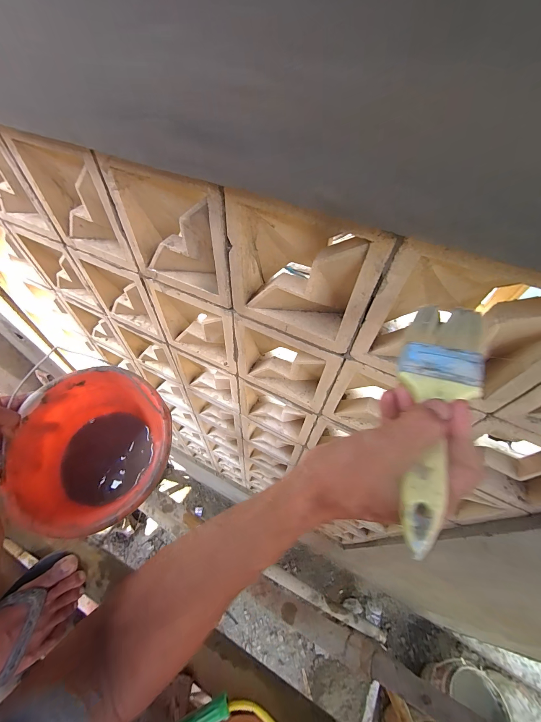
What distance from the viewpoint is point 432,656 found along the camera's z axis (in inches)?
61.09

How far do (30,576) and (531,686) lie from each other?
2.37m

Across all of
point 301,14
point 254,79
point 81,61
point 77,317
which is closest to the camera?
point 301,14

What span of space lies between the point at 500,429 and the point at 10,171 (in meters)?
0.89

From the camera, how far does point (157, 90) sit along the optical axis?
0.798 feet

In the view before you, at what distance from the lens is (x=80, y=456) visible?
1.712 feet

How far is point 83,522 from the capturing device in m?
0.40

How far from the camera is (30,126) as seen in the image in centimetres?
33.6

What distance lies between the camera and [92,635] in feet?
0.78

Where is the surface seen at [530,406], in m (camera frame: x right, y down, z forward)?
(0.311, 0.054, 0.321)

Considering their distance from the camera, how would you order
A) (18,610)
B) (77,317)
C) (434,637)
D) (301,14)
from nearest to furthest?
(301,14)
(18,610)
(77,317)
(434,637)

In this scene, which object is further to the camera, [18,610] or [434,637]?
[434,637]

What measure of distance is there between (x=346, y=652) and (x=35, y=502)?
0.76 meters

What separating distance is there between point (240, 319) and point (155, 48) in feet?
1.02

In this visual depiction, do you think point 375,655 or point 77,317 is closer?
point 375,655

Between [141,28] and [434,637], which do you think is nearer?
[141,28]

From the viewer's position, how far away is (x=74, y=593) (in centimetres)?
44.7

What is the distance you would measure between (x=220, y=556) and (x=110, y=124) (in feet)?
1.40

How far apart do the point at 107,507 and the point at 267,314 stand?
0.42m

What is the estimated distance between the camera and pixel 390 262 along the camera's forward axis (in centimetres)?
28.3

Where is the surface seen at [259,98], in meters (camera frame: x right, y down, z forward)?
(-0.009, -0.210, 0.215)

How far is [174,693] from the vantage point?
0.39 m

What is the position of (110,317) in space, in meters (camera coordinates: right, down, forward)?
(-0.426, -0.114, 0.713)
